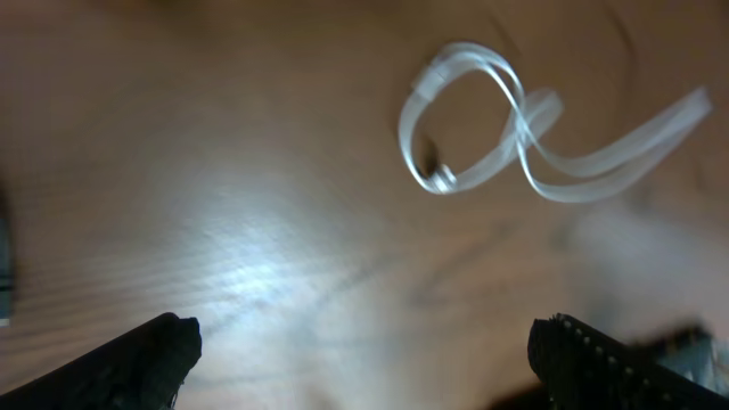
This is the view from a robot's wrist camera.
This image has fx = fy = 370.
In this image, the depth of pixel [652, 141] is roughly 32.7 cm.
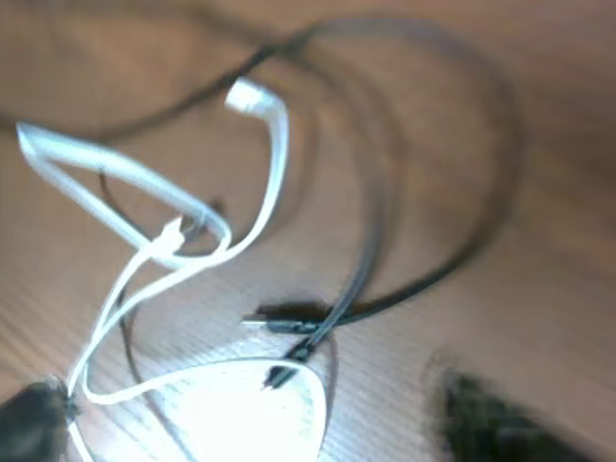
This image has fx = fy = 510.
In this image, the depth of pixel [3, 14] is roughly 29.4 cm.
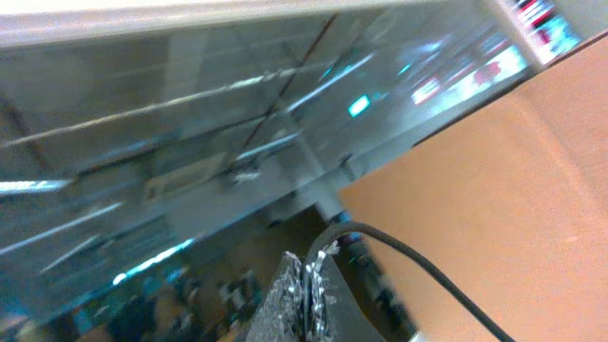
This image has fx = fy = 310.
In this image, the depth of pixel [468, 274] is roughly 51.4 cm.
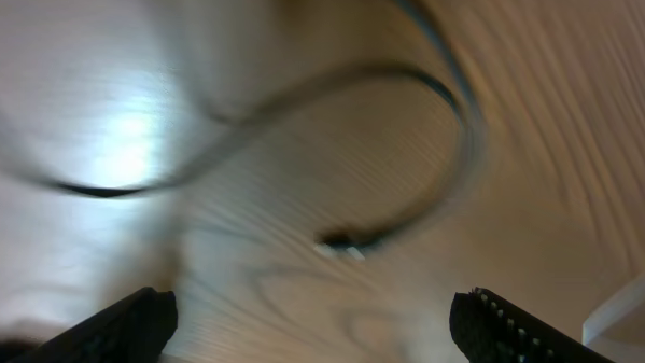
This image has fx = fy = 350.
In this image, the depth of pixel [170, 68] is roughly 20.1 cm.
